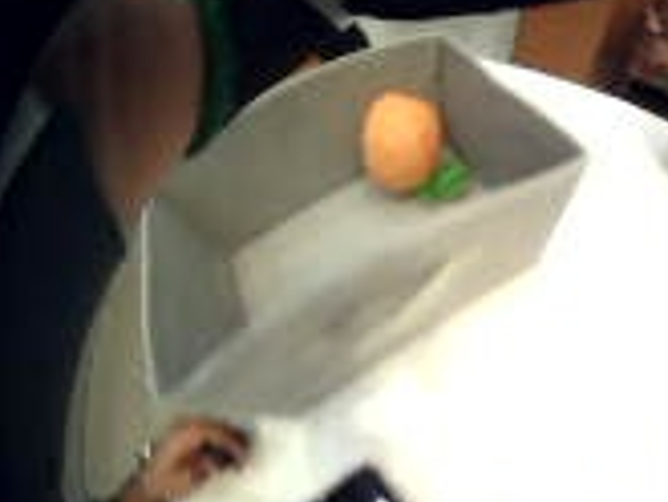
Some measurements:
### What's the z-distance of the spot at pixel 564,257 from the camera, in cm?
approx. 31.1 centimeters

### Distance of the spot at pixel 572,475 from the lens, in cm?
approx. 19.3 centimeters

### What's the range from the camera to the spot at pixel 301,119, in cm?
approx. 32.9 centimeters

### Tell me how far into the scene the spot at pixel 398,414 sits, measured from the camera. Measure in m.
approx. 0.277 meters

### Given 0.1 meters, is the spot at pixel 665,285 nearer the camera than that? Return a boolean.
false

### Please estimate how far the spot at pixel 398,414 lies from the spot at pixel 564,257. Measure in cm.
approx. 25.6 centimeters

